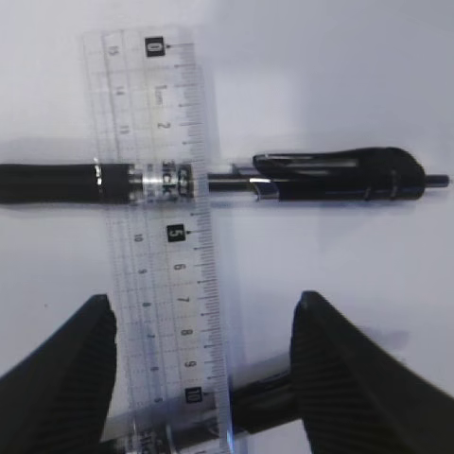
how should u move the fingers to reach the black pen at pixel 184,178 (side, height, depth)
That's 0.2 in left, 1.1 in up and 0.8 in forward.
